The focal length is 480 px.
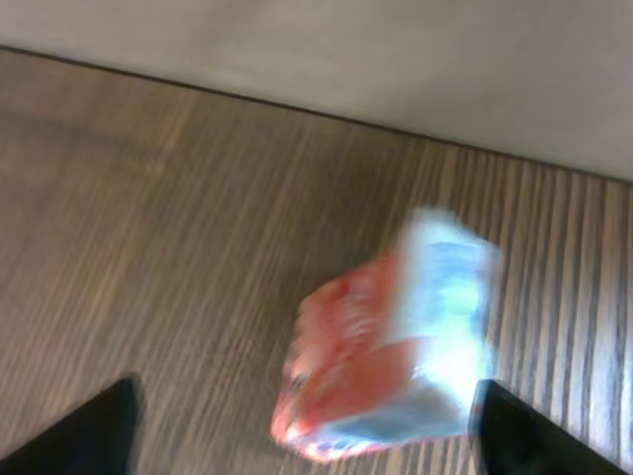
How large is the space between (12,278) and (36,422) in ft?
0.19

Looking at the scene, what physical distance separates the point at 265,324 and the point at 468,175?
0.11 m

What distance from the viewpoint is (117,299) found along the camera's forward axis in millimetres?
190

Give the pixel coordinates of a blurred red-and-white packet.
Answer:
(389, 349)

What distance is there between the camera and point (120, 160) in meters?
0.21

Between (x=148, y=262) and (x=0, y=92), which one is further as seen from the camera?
(x=0, y=92)

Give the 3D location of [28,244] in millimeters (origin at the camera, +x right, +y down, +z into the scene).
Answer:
(-121, 3, 199)

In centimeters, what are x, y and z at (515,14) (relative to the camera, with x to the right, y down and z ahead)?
(6.2, -6.9, 14.7)

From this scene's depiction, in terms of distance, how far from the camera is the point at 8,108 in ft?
0.72

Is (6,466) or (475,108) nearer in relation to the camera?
(6,466)

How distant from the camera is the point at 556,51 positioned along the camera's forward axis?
0.16 m

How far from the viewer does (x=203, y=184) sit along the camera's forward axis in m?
0.21

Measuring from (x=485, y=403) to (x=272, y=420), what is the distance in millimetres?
104

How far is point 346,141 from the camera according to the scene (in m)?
0.21

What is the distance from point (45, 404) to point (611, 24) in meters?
0.23

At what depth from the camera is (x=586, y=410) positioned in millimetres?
175

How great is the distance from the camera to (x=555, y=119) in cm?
18.6
